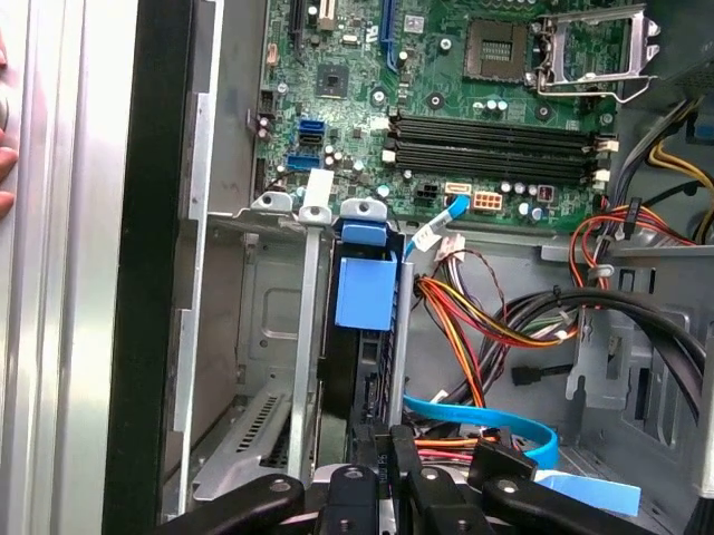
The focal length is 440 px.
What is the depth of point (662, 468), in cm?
23.4
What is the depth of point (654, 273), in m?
0.262
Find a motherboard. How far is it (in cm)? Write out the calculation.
Pixel: (409, 97)
Edges: (260, 98), (615, 117)
Span in pixels = √((615 - 260)² + (117 - 98)²) = 356 px
Actual span ≈ 24.5 cm
Depth = focal length × actual span / span in pixels = 440 × 24.5 / 356 = 30.3 cm
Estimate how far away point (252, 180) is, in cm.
30.7
